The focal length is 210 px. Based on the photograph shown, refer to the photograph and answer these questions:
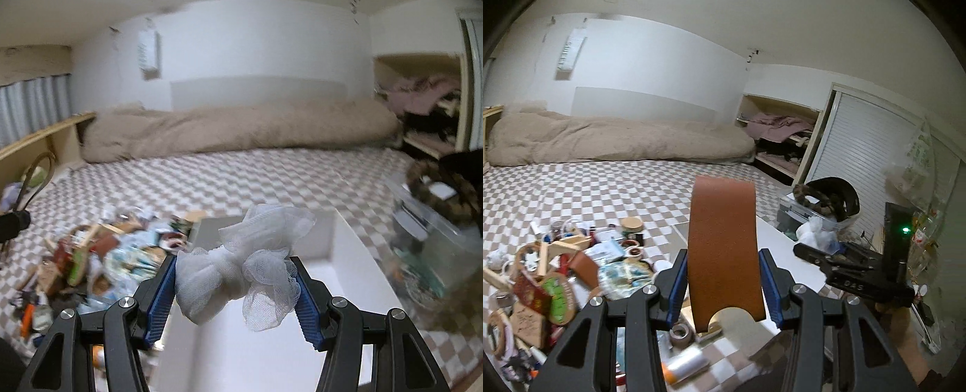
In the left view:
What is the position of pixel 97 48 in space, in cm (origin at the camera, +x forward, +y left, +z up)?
(92.3, 94.3, 100.1)

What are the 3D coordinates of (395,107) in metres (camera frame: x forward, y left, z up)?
(0.923, -0.891, 0.521)

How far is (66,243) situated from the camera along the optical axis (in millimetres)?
344

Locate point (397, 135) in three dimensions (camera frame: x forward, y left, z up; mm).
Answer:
(962, -912, 362)

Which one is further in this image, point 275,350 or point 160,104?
point 160,104

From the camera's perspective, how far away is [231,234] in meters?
0.109

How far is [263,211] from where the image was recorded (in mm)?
114

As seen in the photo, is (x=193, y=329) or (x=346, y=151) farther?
(x=346, y=151)

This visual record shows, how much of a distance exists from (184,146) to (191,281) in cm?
100.4

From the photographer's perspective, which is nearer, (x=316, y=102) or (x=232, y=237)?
(x=232, y=237)

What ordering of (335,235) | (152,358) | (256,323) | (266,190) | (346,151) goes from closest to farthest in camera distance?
(256,323) < (152,358) < (335,235) < (266,190) < (346,151)

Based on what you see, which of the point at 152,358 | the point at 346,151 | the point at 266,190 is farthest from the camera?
the point at 346,151

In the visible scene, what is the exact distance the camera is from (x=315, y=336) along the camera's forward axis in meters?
0.063

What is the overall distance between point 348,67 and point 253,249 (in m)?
1.493

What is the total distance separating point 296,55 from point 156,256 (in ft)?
4.258

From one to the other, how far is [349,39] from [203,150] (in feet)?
4.015

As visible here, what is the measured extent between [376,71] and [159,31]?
1426 mm

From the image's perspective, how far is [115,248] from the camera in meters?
0.340

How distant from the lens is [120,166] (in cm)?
95.3

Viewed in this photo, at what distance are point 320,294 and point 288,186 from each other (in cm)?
60.6

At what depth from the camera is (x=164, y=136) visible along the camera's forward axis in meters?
1.019

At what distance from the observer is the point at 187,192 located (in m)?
0.668

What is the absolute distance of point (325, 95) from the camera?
1186 millimetres
